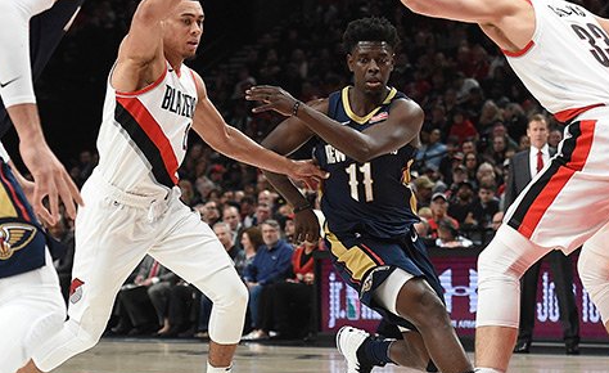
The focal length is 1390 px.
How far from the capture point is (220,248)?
651 centimetres

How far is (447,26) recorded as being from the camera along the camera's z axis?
72.8 feet

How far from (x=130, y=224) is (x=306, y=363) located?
558 cm

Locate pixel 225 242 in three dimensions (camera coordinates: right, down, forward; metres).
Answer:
(-0.87, 0.62, 15.43)

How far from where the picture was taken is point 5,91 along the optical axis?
3.99 m

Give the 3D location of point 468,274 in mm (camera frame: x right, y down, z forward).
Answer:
(1591, 854, 13552)

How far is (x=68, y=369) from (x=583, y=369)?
4003mm

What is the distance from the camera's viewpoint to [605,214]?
18.4ft

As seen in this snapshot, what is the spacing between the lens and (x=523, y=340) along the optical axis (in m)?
12.9

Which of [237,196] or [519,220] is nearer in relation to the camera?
[519,220]

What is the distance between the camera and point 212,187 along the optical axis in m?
18.3

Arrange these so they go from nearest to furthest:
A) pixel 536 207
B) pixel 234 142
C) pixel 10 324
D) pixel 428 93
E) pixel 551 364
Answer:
pixel 10 324 < pixel 536 207 < pixel 234 142 < pixel 551 364 < pixel 428 93

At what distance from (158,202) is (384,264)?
44.2 inches

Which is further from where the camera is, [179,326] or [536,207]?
[179,326]

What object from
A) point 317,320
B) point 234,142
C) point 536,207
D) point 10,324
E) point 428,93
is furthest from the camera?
point 428,93

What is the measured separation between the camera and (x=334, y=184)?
22.8 feet

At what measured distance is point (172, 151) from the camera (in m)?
6.35

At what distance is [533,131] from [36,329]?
856 centimetres

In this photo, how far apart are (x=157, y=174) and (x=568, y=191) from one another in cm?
191

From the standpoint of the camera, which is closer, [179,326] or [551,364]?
[551,364]

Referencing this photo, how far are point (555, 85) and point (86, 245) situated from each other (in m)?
2.23

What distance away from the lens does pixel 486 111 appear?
1767cm

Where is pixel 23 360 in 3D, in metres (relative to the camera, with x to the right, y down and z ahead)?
(-0.84, 0.52, 4.20)
